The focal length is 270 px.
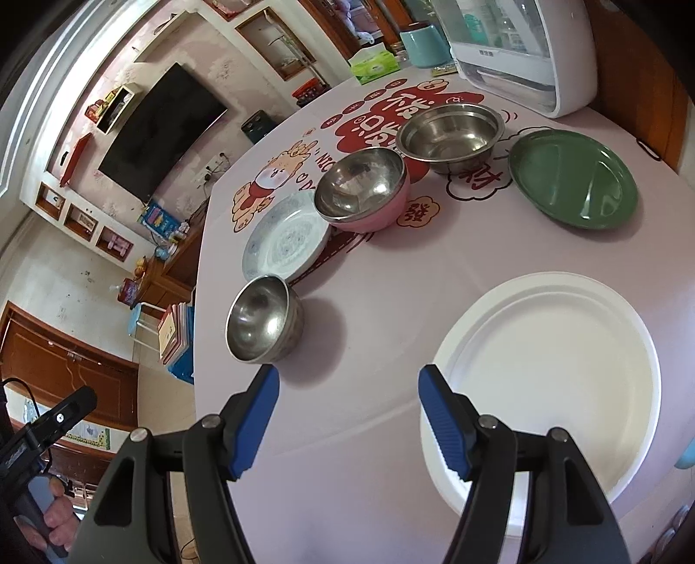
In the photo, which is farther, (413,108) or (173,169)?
(173,169)

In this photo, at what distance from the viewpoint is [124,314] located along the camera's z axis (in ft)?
8.74

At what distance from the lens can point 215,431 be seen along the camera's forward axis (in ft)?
0.23

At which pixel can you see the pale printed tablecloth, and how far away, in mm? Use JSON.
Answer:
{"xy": [369, 347], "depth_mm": 273}

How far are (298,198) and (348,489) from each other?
1.377 feet

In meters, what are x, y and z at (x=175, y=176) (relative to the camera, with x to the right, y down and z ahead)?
(-1.483, -1.046, 1.740)

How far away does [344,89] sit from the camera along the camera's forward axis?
64.8cm

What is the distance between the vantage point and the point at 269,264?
0.41 meters

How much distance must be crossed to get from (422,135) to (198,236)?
204.1 centimetres

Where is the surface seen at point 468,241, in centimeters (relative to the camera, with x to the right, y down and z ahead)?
(12.9, -6.3, 26.2)

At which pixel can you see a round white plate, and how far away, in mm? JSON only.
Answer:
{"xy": [556, 373], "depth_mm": 162}

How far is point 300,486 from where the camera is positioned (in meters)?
0.24

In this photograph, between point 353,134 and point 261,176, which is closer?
point 353,134

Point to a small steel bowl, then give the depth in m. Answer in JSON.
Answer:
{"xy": [263, 326], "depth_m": 0.322}

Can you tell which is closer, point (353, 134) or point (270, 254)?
point (270, 254)

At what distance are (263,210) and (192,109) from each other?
1.78m

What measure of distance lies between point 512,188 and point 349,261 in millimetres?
228

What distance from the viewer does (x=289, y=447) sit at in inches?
10.56

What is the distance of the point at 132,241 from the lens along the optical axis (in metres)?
1.88

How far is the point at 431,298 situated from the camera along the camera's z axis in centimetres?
26.0
